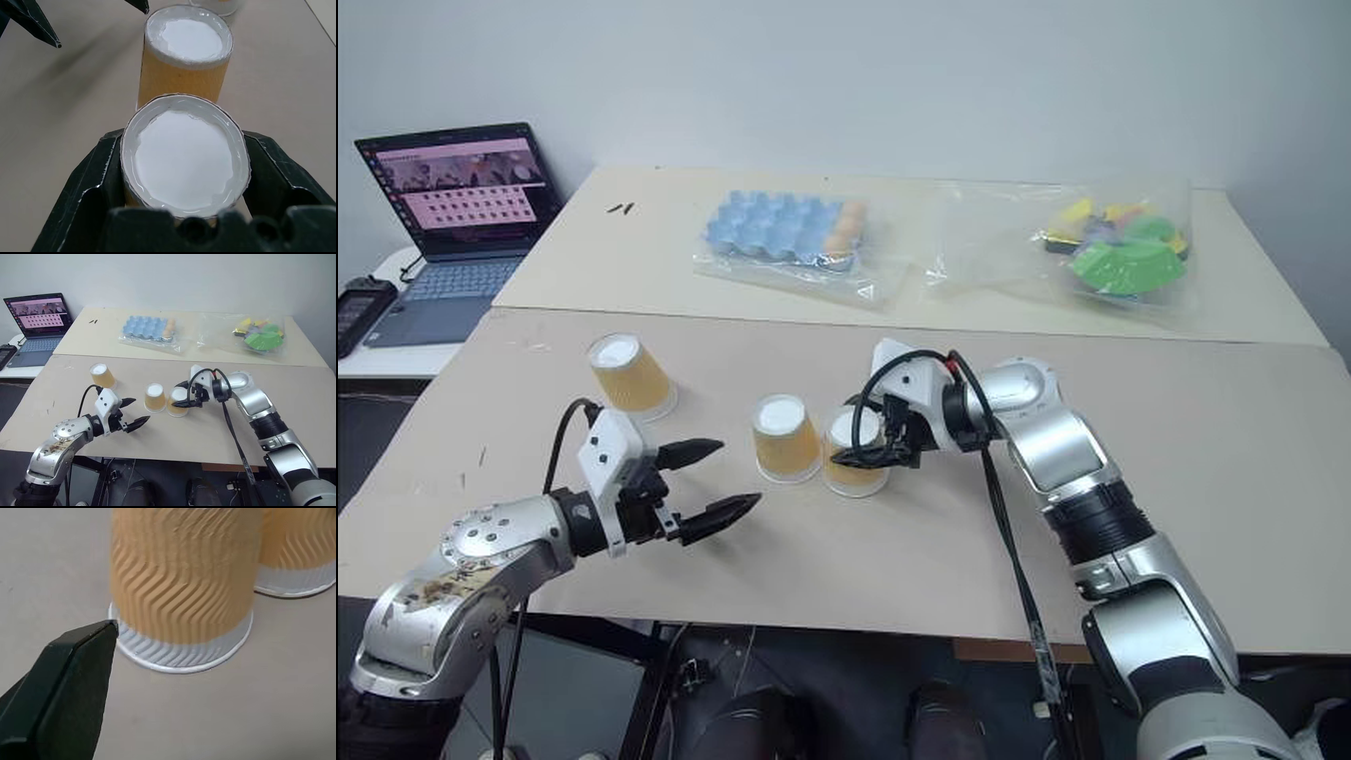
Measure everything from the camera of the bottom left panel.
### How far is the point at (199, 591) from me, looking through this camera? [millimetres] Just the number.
152

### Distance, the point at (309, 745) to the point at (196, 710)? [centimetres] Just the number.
5.4

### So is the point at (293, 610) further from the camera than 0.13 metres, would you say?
Yes.

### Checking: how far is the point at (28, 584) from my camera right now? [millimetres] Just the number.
227

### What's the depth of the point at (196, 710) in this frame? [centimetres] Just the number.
18.1

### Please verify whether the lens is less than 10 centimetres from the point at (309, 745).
No.

